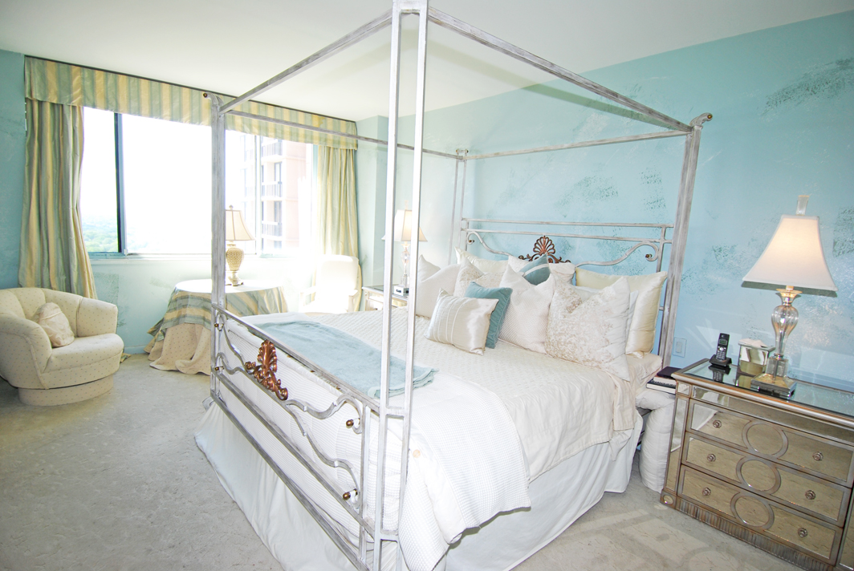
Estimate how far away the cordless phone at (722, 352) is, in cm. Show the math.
Edges: (728, 334), (716, 367)
Physical span across the view ≈ 20.9 cm
Span in the image = √((728 − 716)² + (367 − 334)²) = 35 px
Focal length ≈ 430 px
Distance from the camera = focal length × physical span ÷ span in the image = 430 × 20.9 ÷ 35 = 256.8 cm
